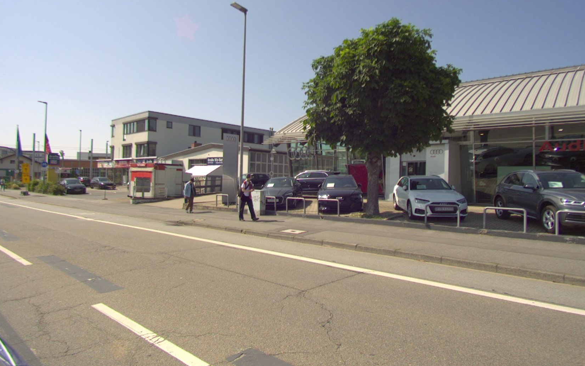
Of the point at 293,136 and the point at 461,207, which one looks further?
the point at 293,136

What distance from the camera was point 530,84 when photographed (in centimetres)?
1874

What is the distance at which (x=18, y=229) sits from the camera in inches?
424

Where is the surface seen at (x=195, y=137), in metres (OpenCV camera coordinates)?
(-15.39, -7.02, 55.86)

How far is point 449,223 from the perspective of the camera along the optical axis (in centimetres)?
1108

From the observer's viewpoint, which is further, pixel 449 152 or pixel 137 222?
pixel 449 152

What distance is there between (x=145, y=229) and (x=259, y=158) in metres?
25.6

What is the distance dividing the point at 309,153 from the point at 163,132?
35318 mm

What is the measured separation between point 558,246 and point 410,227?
3739 mm

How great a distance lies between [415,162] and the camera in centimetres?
2225

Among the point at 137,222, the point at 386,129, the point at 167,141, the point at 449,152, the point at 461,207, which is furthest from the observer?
the point at 167,141

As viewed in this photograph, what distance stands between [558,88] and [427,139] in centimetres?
996

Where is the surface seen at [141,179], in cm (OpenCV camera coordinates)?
(-1047, -25, 2433)

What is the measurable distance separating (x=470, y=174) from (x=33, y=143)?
196 ft

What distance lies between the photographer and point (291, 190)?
1629cm

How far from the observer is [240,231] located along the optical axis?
11390 millimetres

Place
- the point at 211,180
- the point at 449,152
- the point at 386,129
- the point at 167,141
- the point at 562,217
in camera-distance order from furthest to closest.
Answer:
the point at 167,141, the point at 211,180, the point at 449,152, the point at 386,129, the point at 562,217

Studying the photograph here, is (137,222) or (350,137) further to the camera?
(137,222)

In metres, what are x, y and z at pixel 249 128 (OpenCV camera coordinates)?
(-7.74, -9.59, 63.96)

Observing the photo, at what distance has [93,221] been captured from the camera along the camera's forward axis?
44.6ft

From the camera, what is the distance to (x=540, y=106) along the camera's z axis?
15423 mm

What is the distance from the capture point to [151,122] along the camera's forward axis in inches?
2137

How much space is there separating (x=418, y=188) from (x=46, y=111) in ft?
125
